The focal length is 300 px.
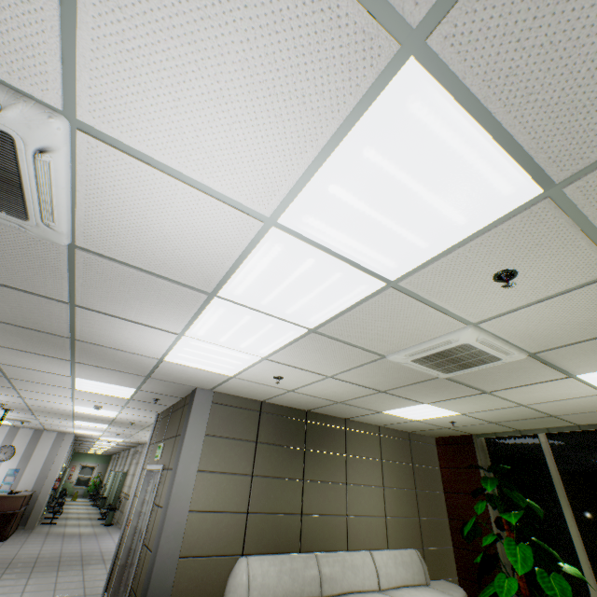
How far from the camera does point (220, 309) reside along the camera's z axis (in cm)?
265

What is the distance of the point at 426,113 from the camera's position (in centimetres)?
118

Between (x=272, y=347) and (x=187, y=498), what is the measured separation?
9.20 feet

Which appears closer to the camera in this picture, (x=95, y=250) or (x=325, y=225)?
(x=325, y=225)

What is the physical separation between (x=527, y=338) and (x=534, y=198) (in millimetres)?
1771

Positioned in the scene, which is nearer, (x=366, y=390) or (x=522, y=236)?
(x=522, y=236)

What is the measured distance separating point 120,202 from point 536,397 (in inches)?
215

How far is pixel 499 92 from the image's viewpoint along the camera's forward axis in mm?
1107

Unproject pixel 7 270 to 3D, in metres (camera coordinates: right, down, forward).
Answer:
(-2.27, -0.22, 2.33)

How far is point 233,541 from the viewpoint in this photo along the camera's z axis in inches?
172

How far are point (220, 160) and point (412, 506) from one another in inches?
301

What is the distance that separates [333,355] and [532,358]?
2.06 m

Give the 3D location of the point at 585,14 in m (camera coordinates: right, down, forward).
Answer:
(0.88, -0.87, 0.92)

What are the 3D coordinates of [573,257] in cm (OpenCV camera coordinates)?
(167, -25, 182)

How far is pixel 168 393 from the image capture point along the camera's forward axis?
5453mm

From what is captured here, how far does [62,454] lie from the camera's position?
1245 cm

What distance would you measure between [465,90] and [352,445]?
6.37 m

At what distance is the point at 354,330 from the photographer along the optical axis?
2.83 metres

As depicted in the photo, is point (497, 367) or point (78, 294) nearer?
point (78, 294)

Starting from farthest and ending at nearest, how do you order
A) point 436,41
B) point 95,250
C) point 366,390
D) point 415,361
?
1. point 366,390
2. point 415,361
3. point 95,250
4. point 436,41

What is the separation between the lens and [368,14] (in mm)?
948

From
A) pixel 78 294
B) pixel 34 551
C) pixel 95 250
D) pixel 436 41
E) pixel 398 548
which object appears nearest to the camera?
pixel 436 41

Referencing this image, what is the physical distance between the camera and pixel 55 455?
1235 centimetres
